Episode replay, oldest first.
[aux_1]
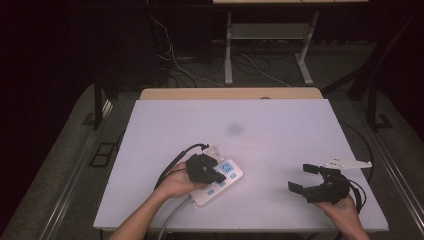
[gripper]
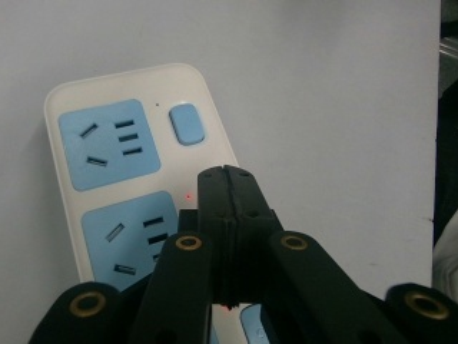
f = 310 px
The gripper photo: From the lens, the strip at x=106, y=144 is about 4.9 inches away.
